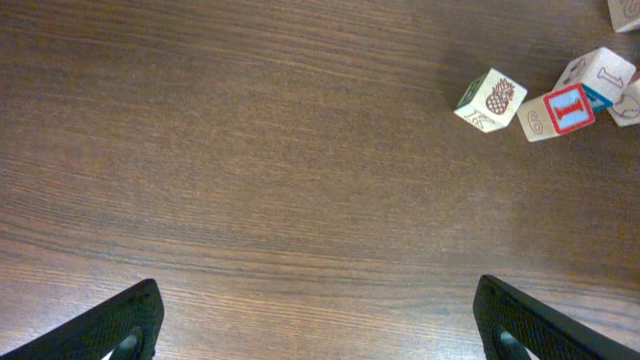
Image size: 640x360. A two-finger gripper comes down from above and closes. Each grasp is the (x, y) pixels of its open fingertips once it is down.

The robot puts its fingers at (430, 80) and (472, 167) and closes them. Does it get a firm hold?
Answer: No

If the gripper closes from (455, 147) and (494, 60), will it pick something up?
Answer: Yes

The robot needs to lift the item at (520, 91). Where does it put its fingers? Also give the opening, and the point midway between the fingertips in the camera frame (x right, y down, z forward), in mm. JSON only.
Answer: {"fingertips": [[450, 87], [510, 124]], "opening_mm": 54, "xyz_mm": [122, -57, 247]}

